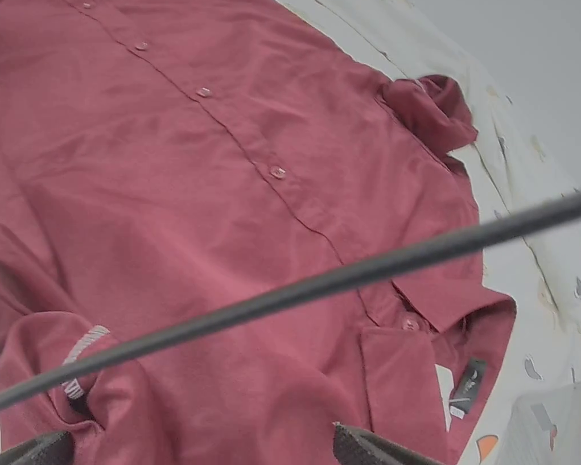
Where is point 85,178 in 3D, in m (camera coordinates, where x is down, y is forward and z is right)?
(-0.037, 0.148, -0.118)

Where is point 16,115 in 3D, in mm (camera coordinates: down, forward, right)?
(-95, 146, -181)

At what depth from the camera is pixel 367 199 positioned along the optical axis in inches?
10.18

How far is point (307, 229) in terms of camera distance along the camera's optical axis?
0.687 ft

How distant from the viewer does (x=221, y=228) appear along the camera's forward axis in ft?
0.563

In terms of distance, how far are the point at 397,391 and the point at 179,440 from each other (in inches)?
5.30

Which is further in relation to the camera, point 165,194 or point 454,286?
point 454,286

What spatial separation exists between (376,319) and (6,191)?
251mm

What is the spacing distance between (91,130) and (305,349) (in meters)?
0.193

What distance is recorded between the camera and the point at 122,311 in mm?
113

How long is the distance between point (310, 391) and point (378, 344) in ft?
0.270

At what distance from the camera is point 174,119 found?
20.3 cm

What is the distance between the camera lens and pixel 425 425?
0.151 metres

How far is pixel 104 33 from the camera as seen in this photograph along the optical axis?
0.753ft

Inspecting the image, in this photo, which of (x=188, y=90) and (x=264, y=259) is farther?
(x=188, y=90)

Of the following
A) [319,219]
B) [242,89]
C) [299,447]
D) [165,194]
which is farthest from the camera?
[242,89]

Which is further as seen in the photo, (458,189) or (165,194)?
(458,189)

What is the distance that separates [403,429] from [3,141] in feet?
1.026

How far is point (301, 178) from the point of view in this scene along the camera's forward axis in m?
0.235

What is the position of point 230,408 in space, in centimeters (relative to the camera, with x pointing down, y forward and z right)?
(6.8, 10.0, -2.1)

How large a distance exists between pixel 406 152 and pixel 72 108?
0.321m

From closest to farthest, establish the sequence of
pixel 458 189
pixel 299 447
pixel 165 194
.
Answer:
pixel 299 447, pixel 165 194, pixel 458 189

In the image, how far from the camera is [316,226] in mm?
215
